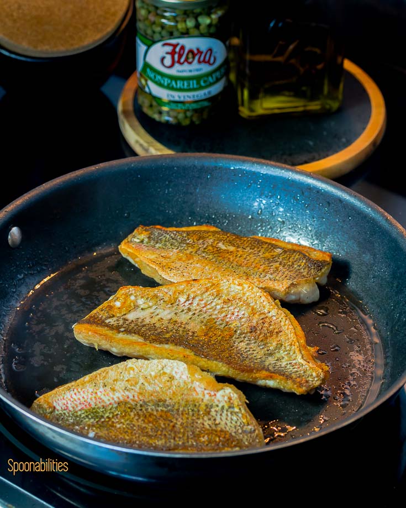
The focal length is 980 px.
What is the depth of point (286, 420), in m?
0.586
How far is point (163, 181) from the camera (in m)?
0.728
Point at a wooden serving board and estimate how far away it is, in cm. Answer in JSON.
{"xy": [272, 132], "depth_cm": 81.4}
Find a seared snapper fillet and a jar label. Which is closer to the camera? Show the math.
Seared snapper fillet: pixel (208, 331), depth ≈ 61.9 cm
Jar label: pixel (181, 68), depth ≈ 76.3 cm
Compare the depths: 61.9 < 76.3
Closer to the camera: seared snapper fillet
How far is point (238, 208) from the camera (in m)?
0.729
